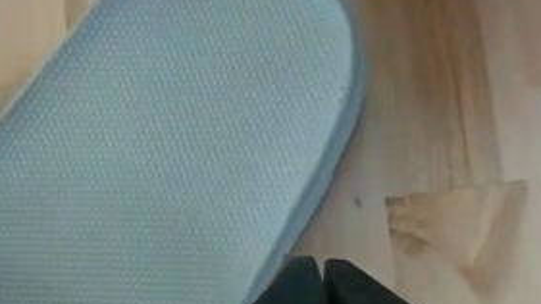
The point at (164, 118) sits seventeen centimetres from the camera.
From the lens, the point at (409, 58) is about nineteen centimetres away.
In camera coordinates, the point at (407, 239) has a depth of nineteen centimetres.
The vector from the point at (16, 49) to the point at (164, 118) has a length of seven centimetres.
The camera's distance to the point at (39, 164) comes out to seventeen centimetres.
